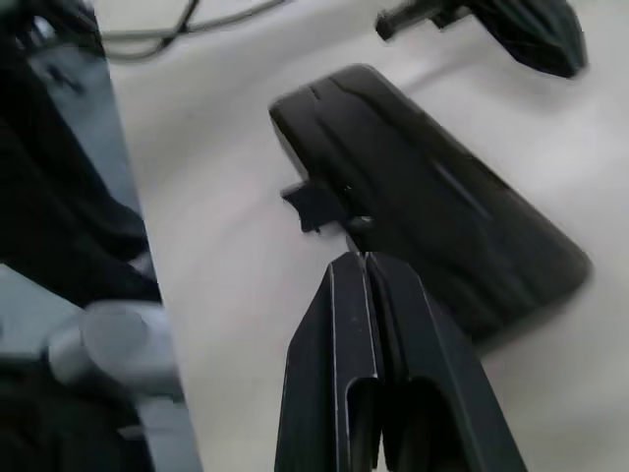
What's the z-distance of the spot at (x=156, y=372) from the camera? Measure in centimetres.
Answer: The depth is 40.1 cm.
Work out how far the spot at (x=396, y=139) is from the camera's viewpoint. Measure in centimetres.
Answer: 21.4 cm from the camera.
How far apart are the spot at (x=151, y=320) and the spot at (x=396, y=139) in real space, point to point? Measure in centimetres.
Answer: approx 33.8 cm
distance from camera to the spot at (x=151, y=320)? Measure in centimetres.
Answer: The spot at (x=151, y=320) sits about 42.2 cm away.
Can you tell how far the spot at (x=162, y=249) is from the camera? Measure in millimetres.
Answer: Roughly 247 mm.
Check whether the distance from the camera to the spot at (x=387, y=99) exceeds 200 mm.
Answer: Yes
